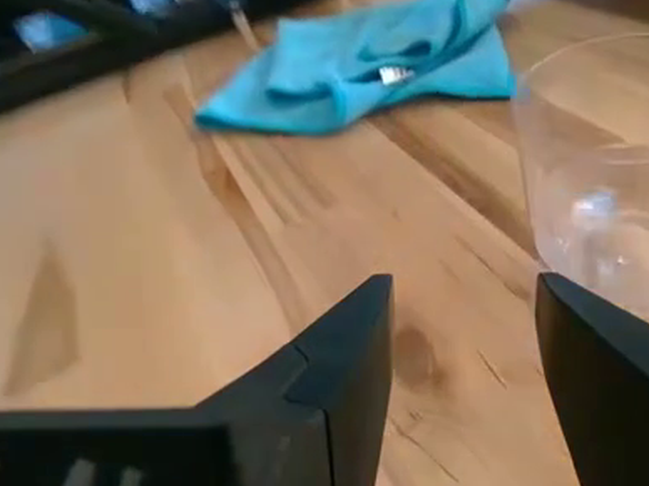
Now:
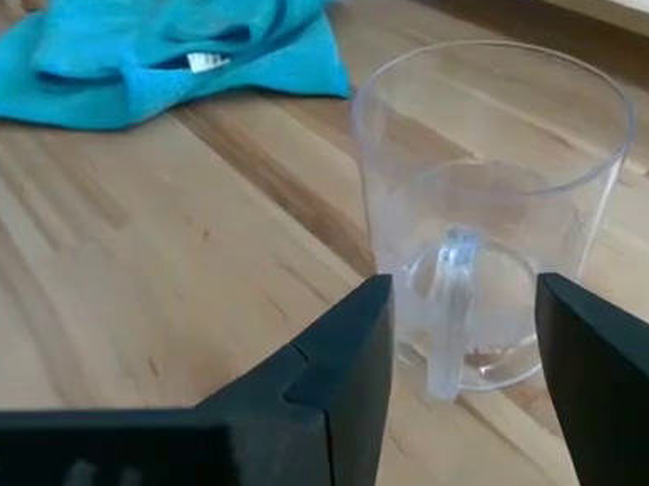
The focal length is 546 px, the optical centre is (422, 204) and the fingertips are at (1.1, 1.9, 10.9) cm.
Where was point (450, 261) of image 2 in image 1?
[601, 234]
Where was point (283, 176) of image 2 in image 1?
[458, 167]
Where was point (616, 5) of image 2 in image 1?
out of view
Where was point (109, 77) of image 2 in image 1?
[321, 92]
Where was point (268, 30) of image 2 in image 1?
[446, 44]
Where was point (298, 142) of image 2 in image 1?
[471, 138]
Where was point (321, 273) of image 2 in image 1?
[488, 246]
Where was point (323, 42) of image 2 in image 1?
[493, 50]
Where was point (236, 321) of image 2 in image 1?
[419, 284]
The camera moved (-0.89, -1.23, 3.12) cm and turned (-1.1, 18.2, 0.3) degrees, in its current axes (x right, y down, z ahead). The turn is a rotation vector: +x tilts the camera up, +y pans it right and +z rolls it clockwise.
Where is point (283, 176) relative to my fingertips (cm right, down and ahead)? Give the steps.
In image 1: (458, 167)
Lens distortion: small
Corrected for the turn = (458, 167) rotated by (1.1, -18.2, -0.3) degrees = (281, 155)
Parallax in y = 155 − 176 = -21 px
Pixels from centre = 155 − 204 = -49 px
Depth = (focal length × move down − pixels from centre × move ahead) / parallax = (546 × (-1.23) − (-49) × 3.12) / (-21) = (-671.58 − (-152.88)) / (-21) = -518.7 / (-21) = 24.7 cm
Right of the camera = (x − centre x) × depth / focal length = (283 − 422) × 24.7 / 546 = -6.3 cm
Down from the camera = (y − centre y) × depth / focal length = (176 − 204) × 24.7 / 546 = -1.3 cm
From the fingertips = (right, down, depth) − fingertips = (-6.3, -1.3, 24.7) − (1.1, 1.9, 10.9) = (-7.4, -3.2, 13.8) cm
Is that point where the fingertips would close? no
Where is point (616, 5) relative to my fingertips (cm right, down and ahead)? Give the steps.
In image 1: out of view, so can't triangulate
Depth ≈ 29.7 cm
Right of the camera = (x − centre x) × depth / focal length = (616 − 422) × 29.7 / 546 = 10.6 cm
Down from the camera = (y − centre y) × depth / focal length = (5 − 204) × 29.7 / 546 = -10.8 cm
From the fingertips = (right, down, depth) − fingertips = (10.6, -10.8, 29.7) − (1.1, 1.9, 10.9) = (9.5, -12.7, 18.8) cm
Is that point where the fingertips would close? no
